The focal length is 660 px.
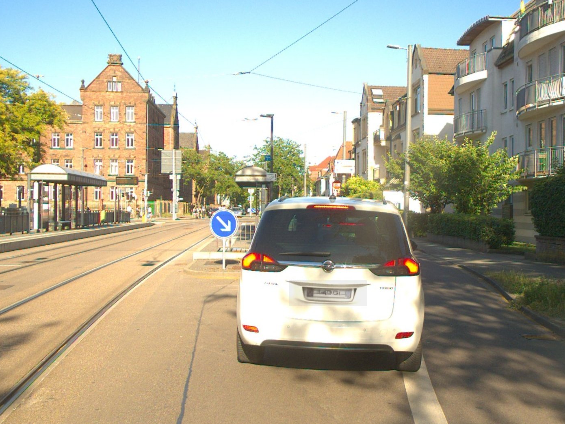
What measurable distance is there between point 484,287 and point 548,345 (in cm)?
586

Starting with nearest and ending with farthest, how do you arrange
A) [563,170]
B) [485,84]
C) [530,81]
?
[563,170], [530,81], [485,84]

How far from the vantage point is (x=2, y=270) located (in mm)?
16255

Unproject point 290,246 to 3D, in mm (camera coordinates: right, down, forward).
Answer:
(72, 296, 5894)

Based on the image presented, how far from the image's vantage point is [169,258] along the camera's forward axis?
20.2 meters

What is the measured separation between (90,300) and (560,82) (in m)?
21.6

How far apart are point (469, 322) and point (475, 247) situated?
15.8 meters

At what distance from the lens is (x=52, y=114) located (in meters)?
57.5

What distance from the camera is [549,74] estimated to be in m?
27.6

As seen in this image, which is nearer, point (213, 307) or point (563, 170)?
point (213, 307)

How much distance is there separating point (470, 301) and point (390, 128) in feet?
175

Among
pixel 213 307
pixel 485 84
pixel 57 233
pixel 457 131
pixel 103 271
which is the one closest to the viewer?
pixel 213 307

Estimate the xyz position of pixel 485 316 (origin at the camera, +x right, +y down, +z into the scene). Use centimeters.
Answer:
(312, 152, 1001)

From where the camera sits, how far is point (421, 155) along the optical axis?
3396cm

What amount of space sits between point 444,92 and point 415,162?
687 inches

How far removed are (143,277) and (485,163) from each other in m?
18.3

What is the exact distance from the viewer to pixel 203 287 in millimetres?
12737

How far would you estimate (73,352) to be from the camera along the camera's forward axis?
7.16m

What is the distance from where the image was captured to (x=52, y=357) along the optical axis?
685 cm

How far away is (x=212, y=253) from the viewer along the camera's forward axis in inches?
697

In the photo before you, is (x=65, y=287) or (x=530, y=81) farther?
(x=530, y=81)

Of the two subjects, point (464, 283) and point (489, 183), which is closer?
point (464, 283)

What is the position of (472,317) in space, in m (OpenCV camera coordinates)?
(2.85, 1.51, 9.80)
